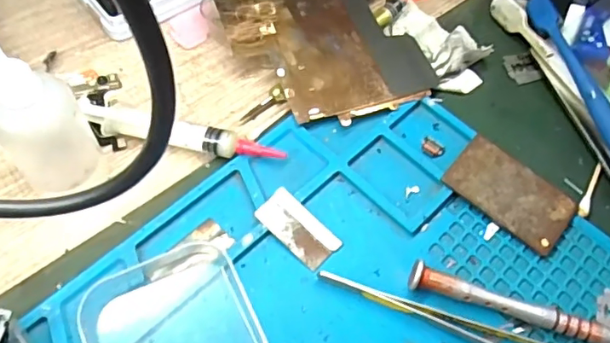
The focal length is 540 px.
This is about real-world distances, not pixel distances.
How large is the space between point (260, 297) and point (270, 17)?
160 millimetres

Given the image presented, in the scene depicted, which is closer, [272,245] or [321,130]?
[272,245]

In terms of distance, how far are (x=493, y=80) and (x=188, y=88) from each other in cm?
17.5

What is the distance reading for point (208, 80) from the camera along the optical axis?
30.8 centimetres

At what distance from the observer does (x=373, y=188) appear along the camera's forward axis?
0.268m

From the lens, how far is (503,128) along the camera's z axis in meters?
0.295

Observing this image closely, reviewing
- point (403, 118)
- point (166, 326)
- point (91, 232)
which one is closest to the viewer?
point (166, 326)

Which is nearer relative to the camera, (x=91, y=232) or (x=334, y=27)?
(x=91, y=232)

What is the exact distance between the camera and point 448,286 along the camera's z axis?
0.767 feet

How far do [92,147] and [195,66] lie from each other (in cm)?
8.8

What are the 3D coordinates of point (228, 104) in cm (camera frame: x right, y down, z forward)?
(-4.2, -3.7, 29.9)

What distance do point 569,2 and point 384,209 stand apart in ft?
0.616

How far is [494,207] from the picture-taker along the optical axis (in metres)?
0.259

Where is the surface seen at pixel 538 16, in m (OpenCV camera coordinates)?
(0.137, -0.091, 0.311)

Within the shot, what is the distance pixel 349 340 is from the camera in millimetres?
231

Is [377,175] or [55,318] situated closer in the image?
[55,318]

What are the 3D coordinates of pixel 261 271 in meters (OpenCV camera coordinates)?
(-0.020, 0.045, 0.245)

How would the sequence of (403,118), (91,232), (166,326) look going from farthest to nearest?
(403,118) > (91,232) > (166,326)

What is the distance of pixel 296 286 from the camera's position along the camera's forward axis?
9.54 inches

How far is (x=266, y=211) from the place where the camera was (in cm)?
25.4

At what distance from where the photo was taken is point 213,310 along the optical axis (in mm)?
234

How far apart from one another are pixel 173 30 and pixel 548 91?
0.224 m

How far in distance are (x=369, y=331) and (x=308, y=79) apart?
13.4cm
